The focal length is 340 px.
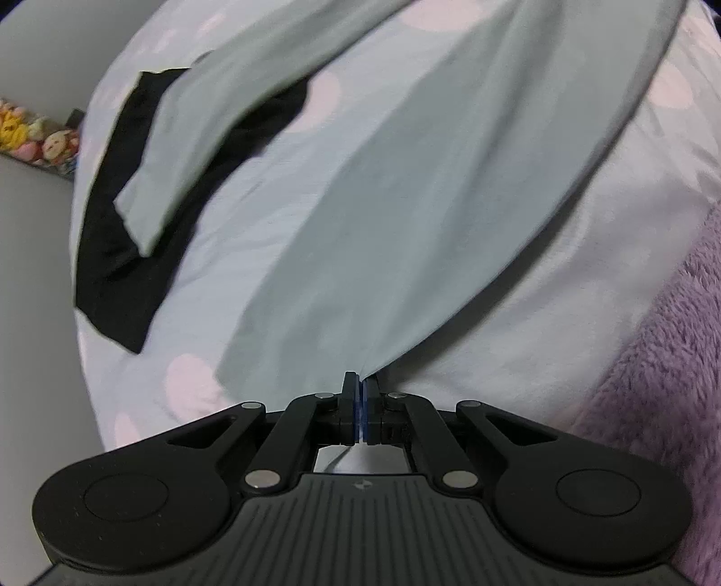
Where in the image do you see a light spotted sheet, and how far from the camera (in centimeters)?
(253, 253), 23.2 centimeters

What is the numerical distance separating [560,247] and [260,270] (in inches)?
7.34

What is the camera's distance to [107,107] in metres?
0.50

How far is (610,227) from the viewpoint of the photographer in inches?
5.63

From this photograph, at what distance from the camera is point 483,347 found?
164mm

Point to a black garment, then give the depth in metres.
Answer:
(117, 253), 0.307 metres

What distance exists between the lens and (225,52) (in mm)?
240

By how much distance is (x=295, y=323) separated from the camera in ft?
0.67

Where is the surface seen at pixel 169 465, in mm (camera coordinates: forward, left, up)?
(58, 42, -36)

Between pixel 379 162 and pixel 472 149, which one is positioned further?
pixel 379 162

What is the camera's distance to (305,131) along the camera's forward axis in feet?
0.76

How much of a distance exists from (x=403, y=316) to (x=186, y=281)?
0.19 m

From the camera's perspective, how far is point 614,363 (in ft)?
0.44

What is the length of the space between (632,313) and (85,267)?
1.858ft

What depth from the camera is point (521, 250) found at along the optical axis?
0.15m

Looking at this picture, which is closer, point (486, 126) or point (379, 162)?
point (486, 126)

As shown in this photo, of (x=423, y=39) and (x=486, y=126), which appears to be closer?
(x=486, y=126)

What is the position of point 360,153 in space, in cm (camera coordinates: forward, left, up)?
(20.5, 0.3, 9.2)

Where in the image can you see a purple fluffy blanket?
[654, 383]

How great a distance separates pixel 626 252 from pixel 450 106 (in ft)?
0.44
